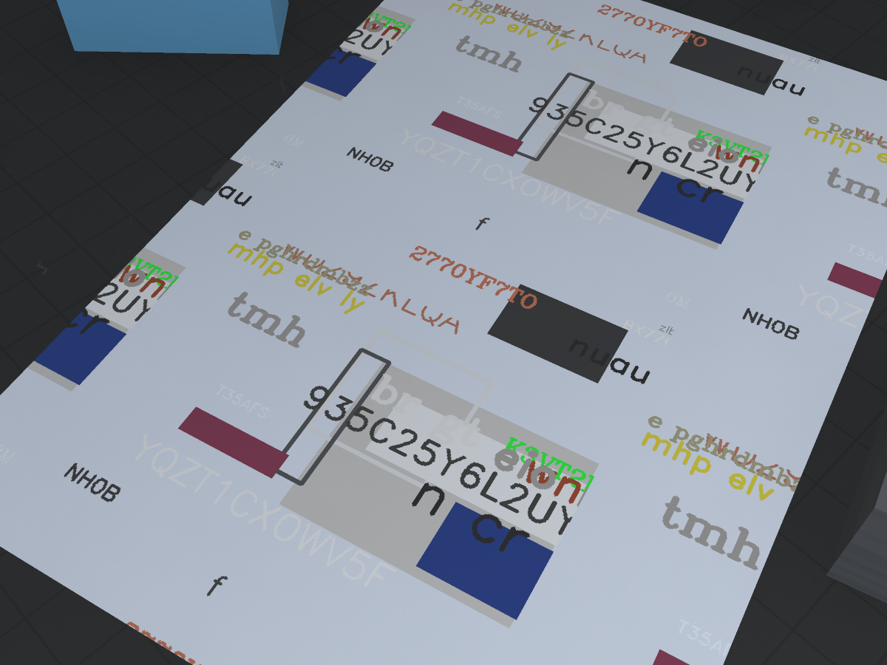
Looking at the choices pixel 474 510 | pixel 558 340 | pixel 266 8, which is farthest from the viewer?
pixel 266 8

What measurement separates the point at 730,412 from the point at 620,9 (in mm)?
185

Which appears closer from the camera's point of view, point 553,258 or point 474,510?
point 474,510

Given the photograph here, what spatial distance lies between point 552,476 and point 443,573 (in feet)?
0.135

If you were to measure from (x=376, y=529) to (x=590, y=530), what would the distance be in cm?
5.7

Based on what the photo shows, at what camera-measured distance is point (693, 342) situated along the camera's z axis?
1.029 ft

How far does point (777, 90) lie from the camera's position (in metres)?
0.380

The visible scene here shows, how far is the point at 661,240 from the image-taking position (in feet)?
1.107

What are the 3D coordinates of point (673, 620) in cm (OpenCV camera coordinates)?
(5.8, 7.2, 26.3)

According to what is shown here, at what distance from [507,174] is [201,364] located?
12.2cm

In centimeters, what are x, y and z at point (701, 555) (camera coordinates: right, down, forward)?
(6.7, 5.8, 27.3)

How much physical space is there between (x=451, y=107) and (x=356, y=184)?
50 mm

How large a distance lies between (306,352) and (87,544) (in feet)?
0.267

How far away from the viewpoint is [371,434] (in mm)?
295

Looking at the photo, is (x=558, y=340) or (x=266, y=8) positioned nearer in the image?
(x=558, y=340)

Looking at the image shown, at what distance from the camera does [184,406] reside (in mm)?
301

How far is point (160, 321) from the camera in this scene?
319mm

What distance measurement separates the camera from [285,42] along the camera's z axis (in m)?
0.397

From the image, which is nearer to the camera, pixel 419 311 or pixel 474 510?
pixel 474 510

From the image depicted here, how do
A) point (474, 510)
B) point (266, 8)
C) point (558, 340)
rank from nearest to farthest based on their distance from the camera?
point (474, 510), point (558, 340), point (266, 8)

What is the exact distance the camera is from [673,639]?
260 millimetres

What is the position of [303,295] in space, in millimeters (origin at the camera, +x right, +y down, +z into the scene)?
(-43, -11, 325)

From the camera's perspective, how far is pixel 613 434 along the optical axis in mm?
295
